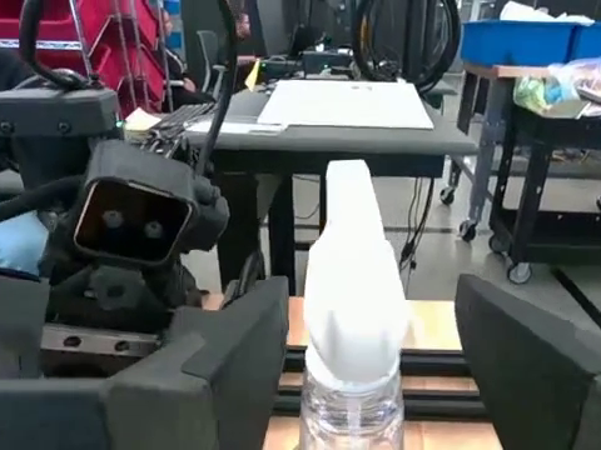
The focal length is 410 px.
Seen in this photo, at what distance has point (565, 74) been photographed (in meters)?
1.87

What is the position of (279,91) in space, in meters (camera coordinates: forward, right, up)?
(0.916, -0.043, 0.298)

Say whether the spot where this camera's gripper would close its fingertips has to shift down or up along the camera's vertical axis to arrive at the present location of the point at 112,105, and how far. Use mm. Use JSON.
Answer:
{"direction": "up", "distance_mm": 88}

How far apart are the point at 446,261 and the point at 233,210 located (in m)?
1.93

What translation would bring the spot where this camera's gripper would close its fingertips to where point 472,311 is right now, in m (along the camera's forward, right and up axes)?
(-0.016, 0.020, -0.001)

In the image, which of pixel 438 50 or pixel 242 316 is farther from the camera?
pixel 438 50

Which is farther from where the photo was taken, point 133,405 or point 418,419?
point 418,419

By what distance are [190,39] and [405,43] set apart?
314.1 cm

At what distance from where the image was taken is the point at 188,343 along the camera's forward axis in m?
0.07

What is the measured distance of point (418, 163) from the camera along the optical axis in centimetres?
63.2

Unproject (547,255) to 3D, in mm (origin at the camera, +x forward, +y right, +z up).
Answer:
(2035, 1318, -164)

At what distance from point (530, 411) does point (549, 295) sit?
2364 millimetres

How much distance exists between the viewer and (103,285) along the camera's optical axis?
19.0 cm

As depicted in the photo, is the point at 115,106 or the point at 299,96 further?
the point at 299,96

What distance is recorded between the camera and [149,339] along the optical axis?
20.5 cm

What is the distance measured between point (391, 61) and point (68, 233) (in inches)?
40.24

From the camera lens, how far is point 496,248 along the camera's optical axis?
7.825ft

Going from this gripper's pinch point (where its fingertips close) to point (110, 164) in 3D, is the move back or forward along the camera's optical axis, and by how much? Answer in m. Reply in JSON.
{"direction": "forward", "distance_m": 0.084}

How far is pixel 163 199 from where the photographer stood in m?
0.20

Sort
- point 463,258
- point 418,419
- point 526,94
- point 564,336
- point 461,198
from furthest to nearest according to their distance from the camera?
point 461,198, point 463,258, point 526,94, point 418,419, point 564,336

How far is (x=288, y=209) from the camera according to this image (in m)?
1.03

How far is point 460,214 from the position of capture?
2.91m

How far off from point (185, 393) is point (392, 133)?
65.1 cm

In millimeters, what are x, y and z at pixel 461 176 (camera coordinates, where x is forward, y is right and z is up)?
(3195, 1315, 393)

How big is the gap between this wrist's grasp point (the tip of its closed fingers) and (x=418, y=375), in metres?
0.34

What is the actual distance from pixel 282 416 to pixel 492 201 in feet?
7.90

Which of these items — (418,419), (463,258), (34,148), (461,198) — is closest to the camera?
(34,148)
